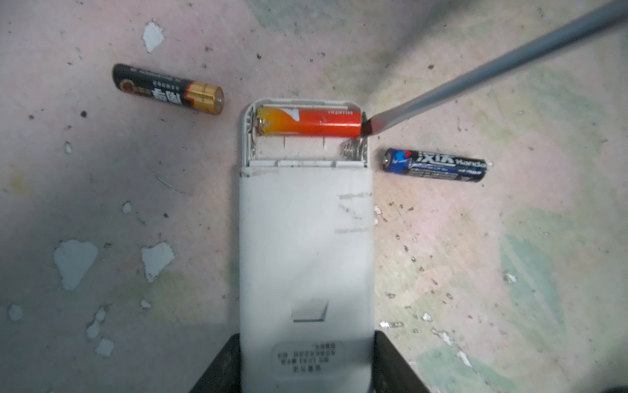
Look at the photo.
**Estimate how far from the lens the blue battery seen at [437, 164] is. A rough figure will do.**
9 centimeters

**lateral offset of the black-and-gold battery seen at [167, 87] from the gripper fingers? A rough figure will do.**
left 6 centimeters

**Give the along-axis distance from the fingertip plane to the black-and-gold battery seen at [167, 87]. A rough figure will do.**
4 centimeters

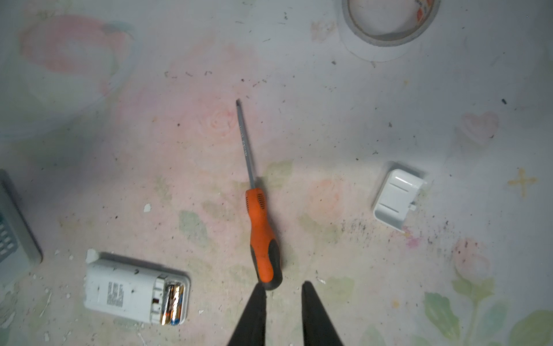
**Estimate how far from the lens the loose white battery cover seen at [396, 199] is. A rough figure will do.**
21 centimeters

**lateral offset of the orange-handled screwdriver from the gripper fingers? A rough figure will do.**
left 2 centimeters

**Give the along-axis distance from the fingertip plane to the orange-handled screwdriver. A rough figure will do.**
9 centimeters

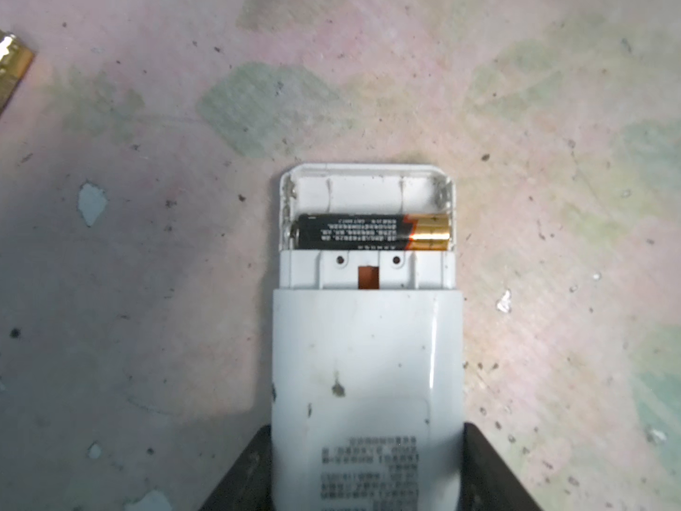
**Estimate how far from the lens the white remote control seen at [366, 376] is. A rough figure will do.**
8 centimeters

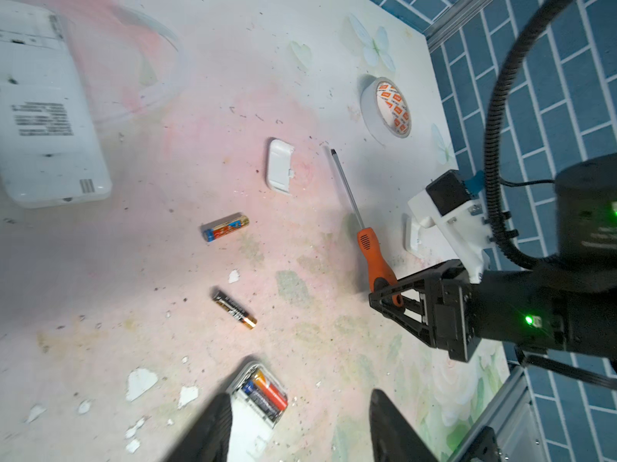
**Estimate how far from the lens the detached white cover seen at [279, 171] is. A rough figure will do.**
29 centimeters

